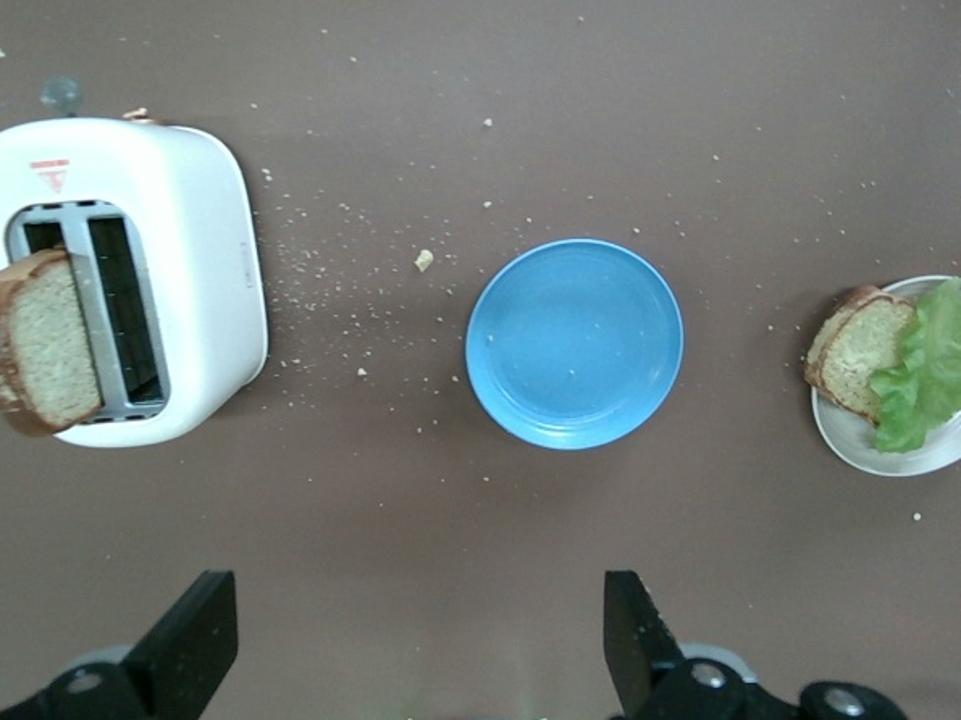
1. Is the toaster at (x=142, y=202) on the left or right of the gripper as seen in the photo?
left
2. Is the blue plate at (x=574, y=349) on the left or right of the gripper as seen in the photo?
right
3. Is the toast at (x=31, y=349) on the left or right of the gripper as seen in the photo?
left
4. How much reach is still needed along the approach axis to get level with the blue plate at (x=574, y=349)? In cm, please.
~42.5 cm
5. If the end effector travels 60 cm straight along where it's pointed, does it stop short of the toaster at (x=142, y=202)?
no
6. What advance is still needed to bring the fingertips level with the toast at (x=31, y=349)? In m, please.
~0.206 m
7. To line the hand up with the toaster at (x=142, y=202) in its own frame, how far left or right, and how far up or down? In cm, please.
left: 19.3 cm / up: 13.4 cm
